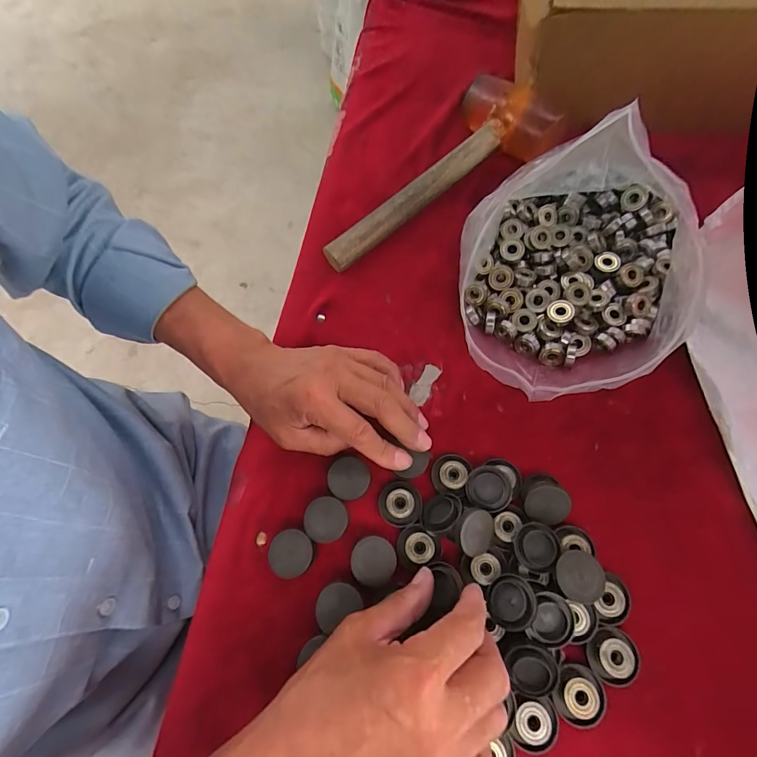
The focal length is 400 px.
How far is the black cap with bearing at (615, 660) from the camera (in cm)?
26.3
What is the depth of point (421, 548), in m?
0.290
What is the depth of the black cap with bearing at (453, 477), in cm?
31.2
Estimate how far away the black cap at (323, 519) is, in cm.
30.1
